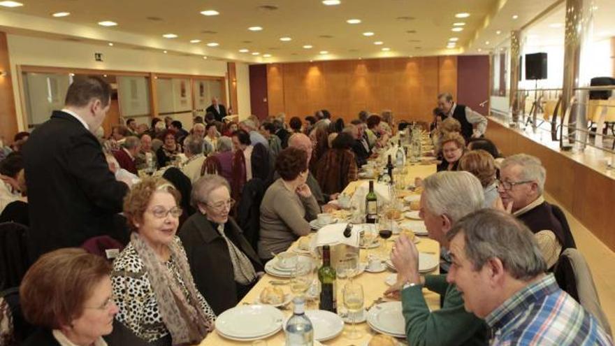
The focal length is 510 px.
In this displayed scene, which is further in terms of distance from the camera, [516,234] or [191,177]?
[191,177]

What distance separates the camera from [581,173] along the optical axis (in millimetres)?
4914

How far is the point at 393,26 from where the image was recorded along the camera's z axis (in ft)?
37.4

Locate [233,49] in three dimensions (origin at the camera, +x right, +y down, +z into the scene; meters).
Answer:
(-2.32, -3.84, 16.02)

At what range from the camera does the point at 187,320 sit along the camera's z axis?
2393mm

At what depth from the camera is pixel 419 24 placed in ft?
37.0

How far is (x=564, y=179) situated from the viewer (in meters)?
5.48

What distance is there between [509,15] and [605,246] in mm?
6016

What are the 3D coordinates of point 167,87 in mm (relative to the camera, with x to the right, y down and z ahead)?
(-4161, -2532, 15234)

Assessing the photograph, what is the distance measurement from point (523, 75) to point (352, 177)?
7.16 metres

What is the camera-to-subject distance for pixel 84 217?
9.53 ft

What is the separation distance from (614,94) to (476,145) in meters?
4.70

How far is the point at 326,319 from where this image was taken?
2.12 meters

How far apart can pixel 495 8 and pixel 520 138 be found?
2419 millimetres

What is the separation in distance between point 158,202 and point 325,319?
3.16 feet

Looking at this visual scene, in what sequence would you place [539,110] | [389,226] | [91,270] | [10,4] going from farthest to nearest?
[539,110], [10,4], [389,226], [91,270]

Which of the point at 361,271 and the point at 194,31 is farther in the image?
the point at 194,31

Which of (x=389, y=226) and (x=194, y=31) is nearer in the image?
(x=389, y=226)

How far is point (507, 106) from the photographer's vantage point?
1235cm

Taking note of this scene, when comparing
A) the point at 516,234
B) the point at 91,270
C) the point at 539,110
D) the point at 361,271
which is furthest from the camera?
the point at 539,110

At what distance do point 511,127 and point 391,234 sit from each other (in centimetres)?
762

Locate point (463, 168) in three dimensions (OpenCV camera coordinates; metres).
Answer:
(1.10, -0.03, 3.60)

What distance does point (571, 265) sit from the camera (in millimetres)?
1918
